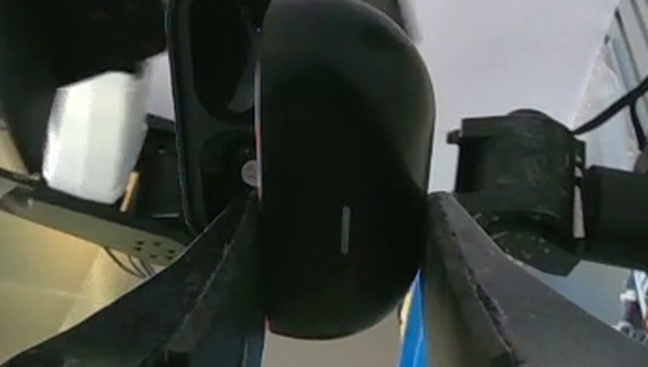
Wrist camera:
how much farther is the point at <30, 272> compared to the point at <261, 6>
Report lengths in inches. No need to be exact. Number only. 135
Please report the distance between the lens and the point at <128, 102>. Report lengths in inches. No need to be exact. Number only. 18
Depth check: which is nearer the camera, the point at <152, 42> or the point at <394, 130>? point at <394, 130>
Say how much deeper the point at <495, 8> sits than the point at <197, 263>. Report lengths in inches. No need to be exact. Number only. 26
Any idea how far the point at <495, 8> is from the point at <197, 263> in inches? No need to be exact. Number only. 28
